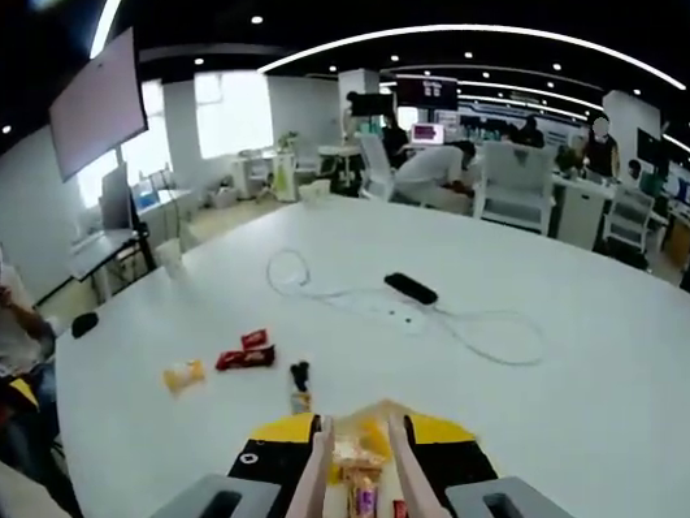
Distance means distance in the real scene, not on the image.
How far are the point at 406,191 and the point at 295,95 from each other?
4999mm

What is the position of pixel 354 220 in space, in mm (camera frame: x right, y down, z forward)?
(28, -124, 882)

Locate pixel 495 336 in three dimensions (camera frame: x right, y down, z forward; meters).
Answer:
(0.237, 0.118, 0.374)

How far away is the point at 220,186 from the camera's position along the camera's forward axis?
15.527ft

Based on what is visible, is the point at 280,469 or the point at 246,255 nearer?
the point at 280,469

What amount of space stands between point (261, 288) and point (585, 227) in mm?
2555

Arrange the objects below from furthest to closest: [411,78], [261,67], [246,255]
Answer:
1. [261,67]
2. [411,78]
3. [246,255]

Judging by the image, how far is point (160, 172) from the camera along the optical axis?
357.3 centimetres

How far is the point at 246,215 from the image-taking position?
3.900 meters

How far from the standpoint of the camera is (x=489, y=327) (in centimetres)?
39.7

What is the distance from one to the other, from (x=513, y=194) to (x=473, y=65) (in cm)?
453.5

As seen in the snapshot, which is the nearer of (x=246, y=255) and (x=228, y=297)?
(x=228, y=297)

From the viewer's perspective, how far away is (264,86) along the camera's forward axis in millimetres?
4800

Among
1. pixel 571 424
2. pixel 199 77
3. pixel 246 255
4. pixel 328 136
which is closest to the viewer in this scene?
pixel 571 424

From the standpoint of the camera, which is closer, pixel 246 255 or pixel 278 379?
pixel 278 379

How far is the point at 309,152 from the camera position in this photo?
360.7cm

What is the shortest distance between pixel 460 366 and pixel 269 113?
19.673 ft

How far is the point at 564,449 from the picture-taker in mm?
183

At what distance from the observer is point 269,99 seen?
4.961 metres

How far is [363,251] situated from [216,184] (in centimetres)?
490.4

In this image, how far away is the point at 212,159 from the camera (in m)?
4.477

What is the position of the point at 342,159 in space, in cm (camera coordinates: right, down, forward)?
(-4.9, -139.8, 369.7)

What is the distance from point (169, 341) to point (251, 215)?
3.657 meters
